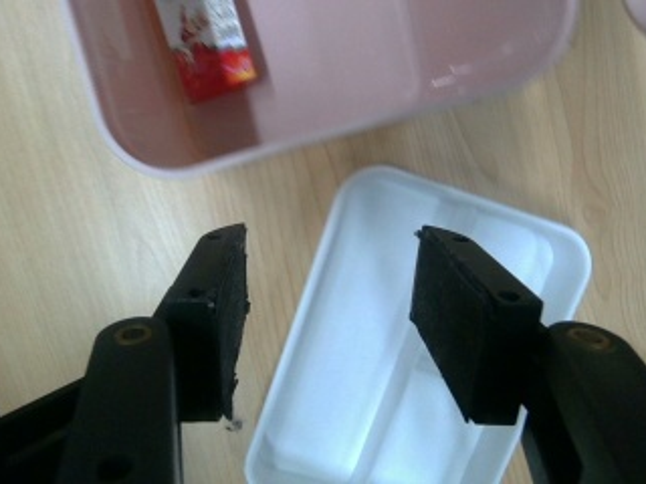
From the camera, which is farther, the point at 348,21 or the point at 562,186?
the point at 562,186

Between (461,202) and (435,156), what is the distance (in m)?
0.03

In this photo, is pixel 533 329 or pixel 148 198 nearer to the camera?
pixel 533 329

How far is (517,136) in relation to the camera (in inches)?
11.09

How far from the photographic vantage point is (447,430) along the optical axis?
309 mm

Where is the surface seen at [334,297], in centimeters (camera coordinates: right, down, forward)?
(0.6, 3.6, 28.6)

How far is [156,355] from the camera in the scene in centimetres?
6.2

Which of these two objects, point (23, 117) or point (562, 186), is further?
point (562, 186)

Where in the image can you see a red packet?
[206, 45]

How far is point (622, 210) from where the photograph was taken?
29.8 cm

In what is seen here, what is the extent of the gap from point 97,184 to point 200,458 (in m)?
0.20

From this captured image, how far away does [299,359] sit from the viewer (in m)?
0.29

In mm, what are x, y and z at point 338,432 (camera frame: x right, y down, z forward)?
(10, 130, 301)

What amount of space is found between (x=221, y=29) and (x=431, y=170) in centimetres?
14.8

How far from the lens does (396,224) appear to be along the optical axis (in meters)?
0.28

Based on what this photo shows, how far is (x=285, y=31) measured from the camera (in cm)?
25.6

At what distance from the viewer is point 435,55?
26.8cm

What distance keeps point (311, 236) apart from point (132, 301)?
122 mm
